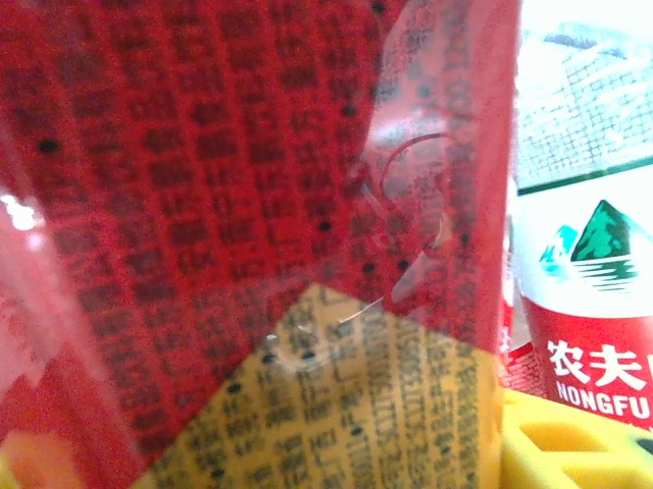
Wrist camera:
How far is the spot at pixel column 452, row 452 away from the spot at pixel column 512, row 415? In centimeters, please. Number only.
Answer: 1.5
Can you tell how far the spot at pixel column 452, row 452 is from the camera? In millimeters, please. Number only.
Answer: 64
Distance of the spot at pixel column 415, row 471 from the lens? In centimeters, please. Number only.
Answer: 6.3
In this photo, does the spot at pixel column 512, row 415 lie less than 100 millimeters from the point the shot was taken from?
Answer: yes
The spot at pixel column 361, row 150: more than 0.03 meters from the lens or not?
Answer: yes
